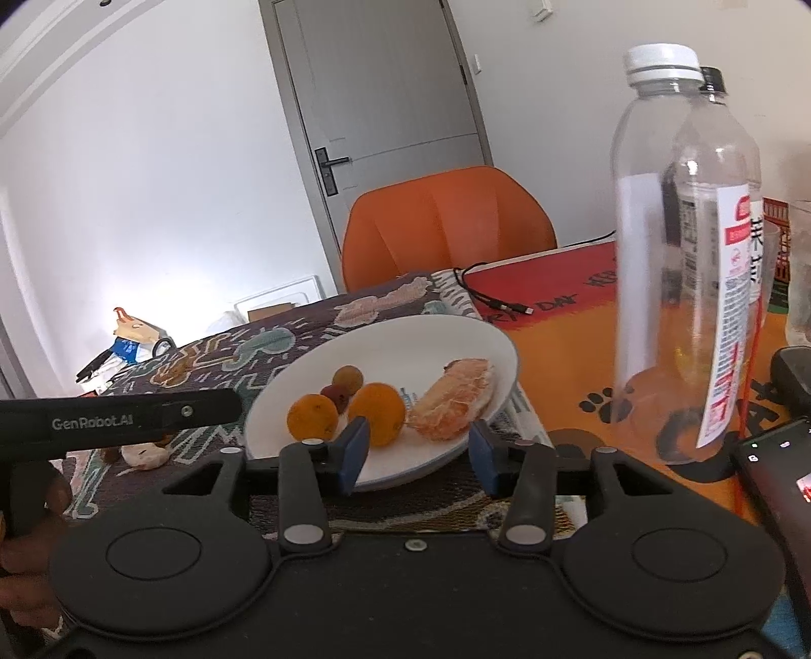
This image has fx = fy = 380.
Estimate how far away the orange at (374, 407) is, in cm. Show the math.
Actual size: about 3.9 cm
Edge pixels: (359, 390), (398, 434)
Size in pixels = sqrt((398 - 359)^2 + (434 - 390)^2) = 59 px
Depth = focal length * actual size / size in pixels = 380 * 3.9 / 59 = 25.1 cm
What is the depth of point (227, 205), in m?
1.61
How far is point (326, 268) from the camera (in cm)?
179.2
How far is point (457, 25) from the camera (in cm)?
135.4
